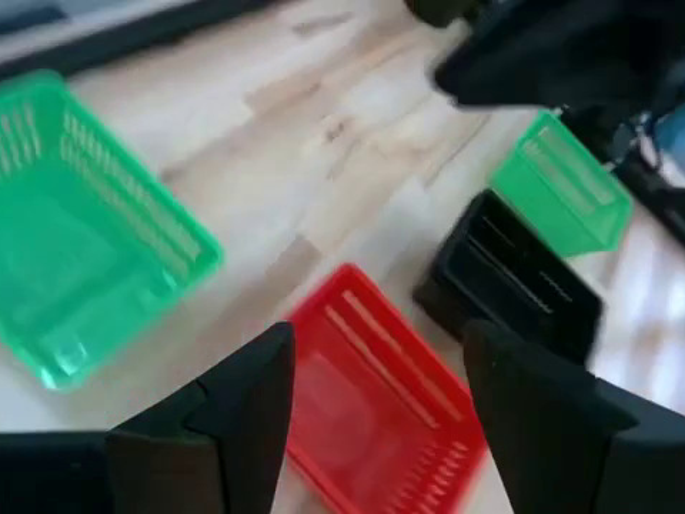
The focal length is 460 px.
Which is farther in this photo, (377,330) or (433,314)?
(433,314)

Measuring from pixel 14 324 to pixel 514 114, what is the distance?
0.60 metres

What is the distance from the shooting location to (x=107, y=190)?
0.982 ft

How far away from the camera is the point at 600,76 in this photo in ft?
0.60

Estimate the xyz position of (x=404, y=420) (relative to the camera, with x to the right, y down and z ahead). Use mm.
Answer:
(46, 122, 343)

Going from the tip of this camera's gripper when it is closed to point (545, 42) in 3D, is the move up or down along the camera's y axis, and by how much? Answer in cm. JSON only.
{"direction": "up", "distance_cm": 9.9}

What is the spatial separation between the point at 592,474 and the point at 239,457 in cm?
4.8

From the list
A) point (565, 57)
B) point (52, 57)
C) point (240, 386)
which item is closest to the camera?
point (240, 386)

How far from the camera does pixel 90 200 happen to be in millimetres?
307

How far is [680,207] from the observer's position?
668mm

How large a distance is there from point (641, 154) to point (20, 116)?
774 millimetres

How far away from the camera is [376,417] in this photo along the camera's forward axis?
0.34 m

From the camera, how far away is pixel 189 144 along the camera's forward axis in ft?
1.19

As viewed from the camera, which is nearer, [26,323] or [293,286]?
[26,323]

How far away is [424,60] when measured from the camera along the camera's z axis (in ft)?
1.90

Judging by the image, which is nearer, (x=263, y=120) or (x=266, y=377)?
(x=266, y=377)

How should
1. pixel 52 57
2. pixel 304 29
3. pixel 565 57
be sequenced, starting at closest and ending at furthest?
1. pixel 565 57
2. pixel 52 57
3. pixel 304 29

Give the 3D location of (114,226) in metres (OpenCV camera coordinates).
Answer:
(-0.153, -0.021, 0.308)

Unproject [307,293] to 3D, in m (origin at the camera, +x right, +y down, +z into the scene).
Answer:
(-0.027, 0.028, 0.359)

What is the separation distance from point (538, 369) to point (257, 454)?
4.8cm

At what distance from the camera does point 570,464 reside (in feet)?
0.21

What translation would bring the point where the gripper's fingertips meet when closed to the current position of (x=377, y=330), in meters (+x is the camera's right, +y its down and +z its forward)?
(0.016, 0.032, 0.222)

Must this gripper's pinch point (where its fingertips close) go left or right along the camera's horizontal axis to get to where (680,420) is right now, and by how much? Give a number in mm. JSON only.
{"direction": "right", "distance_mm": 36}

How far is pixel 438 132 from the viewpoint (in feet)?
1.73

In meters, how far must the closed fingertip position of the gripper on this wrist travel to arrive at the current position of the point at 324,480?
0.20

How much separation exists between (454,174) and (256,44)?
244 mm

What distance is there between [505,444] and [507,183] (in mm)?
464
